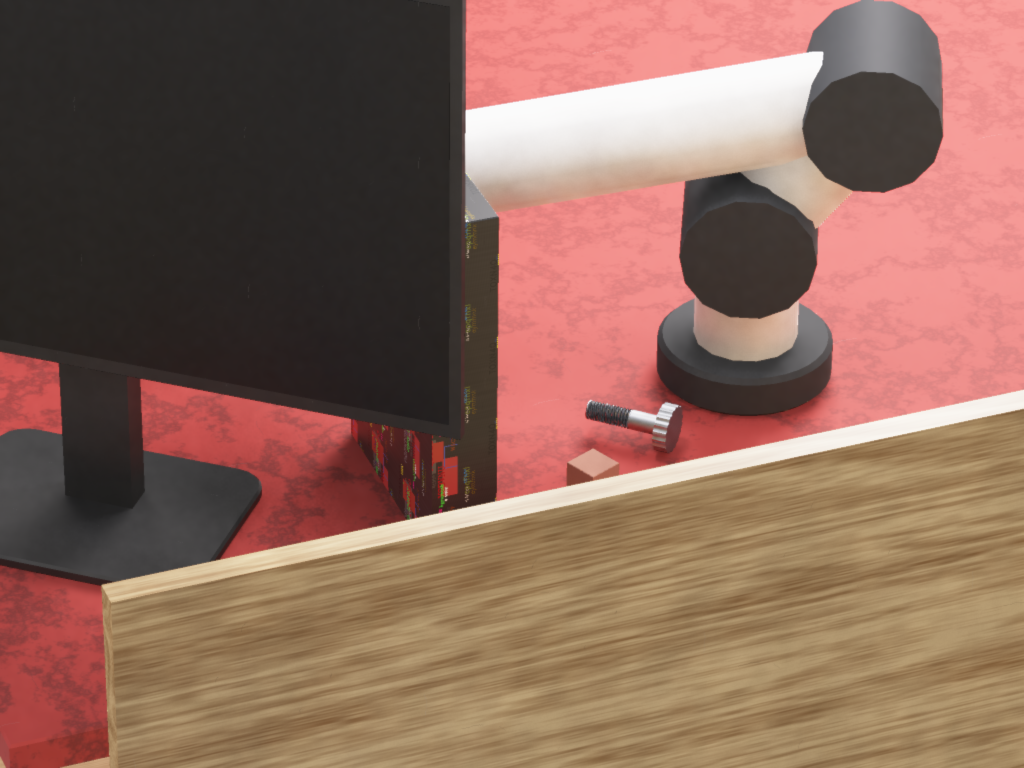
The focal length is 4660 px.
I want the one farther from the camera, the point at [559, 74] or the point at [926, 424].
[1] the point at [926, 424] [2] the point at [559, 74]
2
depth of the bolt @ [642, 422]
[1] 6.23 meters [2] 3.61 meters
2
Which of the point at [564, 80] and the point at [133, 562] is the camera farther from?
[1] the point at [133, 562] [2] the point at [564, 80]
2
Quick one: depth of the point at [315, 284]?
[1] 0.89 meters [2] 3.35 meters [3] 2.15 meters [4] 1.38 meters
2
